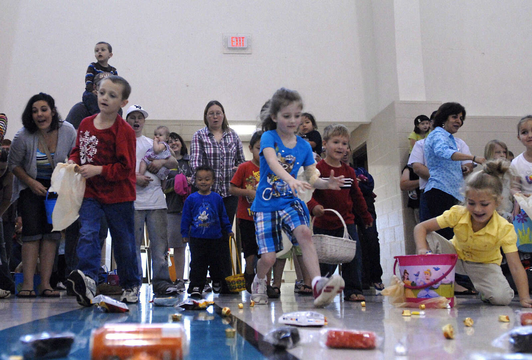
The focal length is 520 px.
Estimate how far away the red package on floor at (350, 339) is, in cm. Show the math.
Endpoints: (326, 338), (376, 340)
True size: about 14.1 cm
Apparent size = sqrt((376 - 326)^2 + (340 - 338)^2) = 50 px
Distance from the camera = focal length * true size / apparent size = 520 * 14.1 / 50 = 146.6 cm
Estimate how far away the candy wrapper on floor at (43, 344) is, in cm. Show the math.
Endpoints: (19, 340), (74, 335)
True size: about 14.2 cm
Apparent size = sqrt((74 - 19)^2 + (340 - 335)^2) = 55 px
Distance from the camera = focal length * true size / apparent size = 520 * 14.2 / 55 = 134.3 cm
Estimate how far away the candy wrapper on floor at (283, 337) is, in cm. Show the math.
Endpoints: (263, 338), (299, 337)
True size: about 10.3 cm
Apparent size = sqrt((299 - 263)^2 + (338 - 337)^2) = 36 px
Distance from the camera = focal length * true size / apparent size = 520 * 10.3 / 36 = 148.8 cm
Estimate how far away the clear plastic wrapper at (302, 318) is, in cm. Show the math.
Endpoints: (278, 318), (325, 319)
True size: about 18.3 cm
Apparent size = sqrt((325 - 278)^2 + (319 - 318)^2) = 47 px
Distance from the camera = focal length * true size / apparent size = 520 * 18.3 / 47 = 202.5 cm
